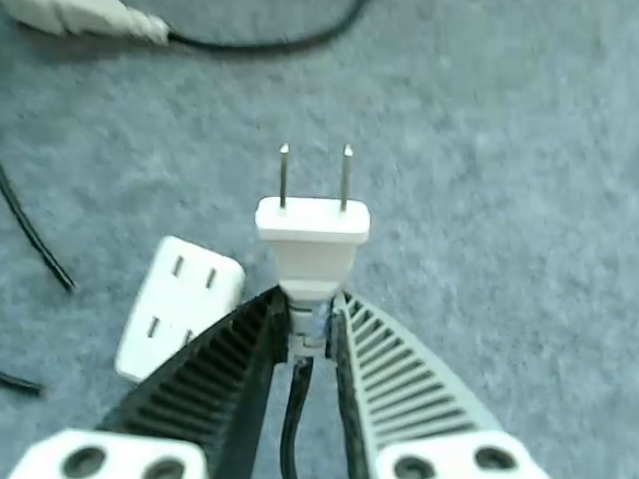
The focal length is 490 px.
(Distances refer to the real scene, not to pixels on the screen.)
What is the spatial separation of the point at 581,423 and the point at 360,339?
15.2 centimetres

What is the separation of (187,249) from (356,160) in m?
0.083

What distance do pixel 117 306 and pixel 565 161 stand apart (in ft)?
0.673

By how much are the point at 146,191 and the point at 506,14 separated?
0.622 feet

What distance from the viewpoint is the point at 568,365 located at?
0.212 metres

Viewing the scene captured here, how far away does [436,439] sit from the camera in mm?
77

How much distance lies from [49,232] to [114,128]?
0.154ft

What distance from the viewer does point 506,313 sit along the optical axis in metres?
0.211

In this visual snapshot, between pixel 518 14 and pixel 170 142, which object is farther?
pixel 518 14

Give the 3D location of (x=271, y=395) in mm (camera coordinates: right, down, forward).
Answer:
(-18, 58, 184)

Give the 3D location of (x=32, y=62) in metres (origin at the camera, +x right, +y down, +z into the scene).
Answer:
(-0.113, -0.070, 0.192)

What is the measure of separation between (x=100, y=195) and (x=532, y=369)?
0.187 meters

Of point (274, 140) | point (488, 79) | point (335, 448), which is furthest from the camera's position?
point (488, 79)

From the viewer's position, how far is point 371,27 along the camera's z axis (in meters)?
0.226

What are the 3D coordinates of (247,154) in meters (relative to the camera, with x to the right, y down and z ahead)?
(-0.030, -0.035, 0.203)

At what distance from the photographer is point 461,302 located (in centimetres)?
20.8

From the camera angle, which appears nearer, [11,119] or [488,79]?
[11,119]

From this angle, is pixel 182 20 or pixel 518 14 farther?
pixel 518 14

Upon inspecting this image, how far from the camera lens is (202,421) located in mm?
84

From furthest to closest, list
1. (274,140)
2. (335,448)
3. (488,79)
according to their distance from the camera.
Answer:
(488,79) > (274,140) > (335,448)

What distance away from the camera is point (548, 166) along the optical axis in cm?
23.1

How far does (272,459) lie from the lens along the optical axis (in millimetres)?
180

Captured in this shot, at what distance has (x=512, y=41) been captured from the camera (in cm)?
24.0
